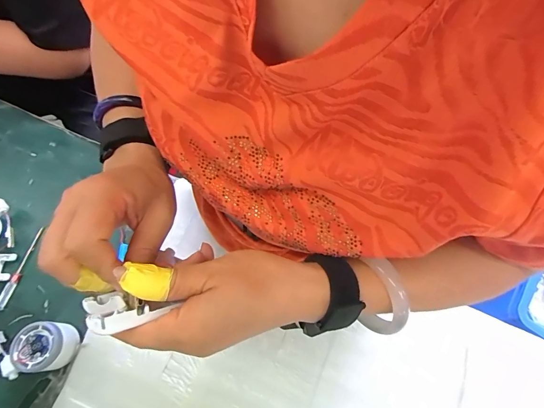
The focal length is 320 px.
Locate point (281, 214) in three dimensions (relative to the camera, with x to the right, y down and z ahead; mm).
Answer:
(8, 8, 239)

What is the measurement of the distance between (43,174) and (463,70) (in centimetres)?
63.9

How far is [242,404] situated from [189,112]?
382 mm

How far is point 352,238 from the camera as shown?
0.215 m

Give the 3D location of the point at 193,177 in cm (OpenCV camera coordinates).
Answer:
(-6.0, -2.0, 25.6)

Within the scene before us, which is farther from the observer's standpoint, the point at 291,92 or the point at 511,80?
the point at 291,92

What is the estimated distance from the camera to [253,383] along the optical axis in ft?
1.417

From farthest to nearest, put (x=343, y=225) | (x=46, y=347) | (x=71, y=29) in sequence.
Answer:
(x=71, y=29) > (x=46, y=347) > (x=343, y=225)

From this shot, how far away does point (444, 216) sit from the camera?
0.166 m

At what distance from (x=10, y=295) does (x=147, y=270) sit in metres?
0.430

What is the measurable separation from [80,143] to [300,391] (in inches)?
20.96

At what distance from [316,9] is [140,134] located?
190 millimetres

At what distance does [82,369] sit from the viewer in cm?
44.2

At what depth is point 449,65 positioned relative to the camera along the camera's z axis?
0.134 meters

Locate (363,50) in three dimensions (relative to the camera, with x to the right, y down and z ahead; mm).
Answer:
(41, -67, 140)

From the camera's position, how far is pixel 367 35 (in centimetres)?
13.5

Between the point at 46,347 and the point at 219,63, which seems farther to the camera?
the point at 46,347

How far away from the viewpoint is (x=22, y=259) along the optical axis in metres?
0.511

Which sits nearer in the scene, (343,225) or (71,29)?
(343,225)

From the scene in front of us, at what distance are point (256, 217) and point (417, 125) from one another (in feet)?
0.436

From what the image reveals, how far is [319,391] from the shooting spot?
1.403ft

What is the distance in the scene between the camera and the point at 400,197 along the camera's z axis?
0.594ft

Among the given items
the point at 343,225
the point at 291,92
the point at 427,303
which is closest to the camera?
the point at 291,92
